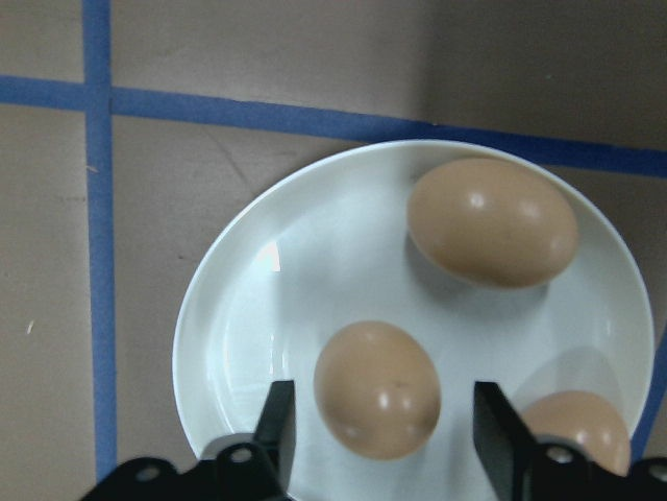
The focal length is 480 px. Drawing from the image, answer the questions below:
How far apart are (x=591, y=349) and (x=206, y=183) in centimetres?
16.7

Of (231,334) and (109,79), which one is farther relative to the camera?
(231,334)

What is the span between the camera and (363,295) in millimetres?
193

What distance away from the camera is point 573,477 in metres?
0.098

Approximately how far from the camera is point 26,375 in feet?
0.688

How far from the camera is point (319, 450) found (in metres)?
0.214

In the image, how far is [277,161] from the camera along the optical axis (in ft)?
0.598

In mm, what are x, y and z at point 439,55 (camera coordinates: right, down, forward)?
(36, -69, 171)

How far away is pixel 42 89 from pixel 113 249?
6.4cm

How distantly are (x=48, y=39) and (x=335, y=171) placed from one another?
11.2 centimetres

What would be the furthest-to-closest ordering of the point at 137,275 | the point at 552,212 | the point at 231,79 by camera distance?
the point at 137,275 > the point at 231,79 > the point at 552,212

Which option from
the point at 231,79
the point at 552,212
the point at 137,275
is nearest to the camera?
the point at 552,212

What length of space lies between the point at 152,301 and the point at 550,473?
0.519 feet

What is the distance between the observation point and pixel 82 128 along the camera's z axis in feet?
0.589

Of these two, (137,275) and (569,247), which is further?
(137,275)

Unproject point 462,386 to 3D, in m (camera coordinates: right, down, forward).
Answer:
(0.053, 0.058, 0.204)

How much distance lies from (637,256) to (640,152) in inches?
1.61

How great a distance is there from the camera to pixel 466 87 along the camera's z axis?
0.174 metres

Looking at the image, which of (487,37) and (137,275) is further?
(137,275)

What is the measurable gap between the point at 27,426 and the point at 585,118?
267mm

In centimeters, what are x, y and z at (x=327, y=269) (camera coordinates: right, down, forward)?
(-0.4, 0.7, 18.9)

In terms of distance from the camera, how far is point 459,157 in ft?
0.536

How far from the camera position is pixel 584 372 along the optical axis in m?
0.198
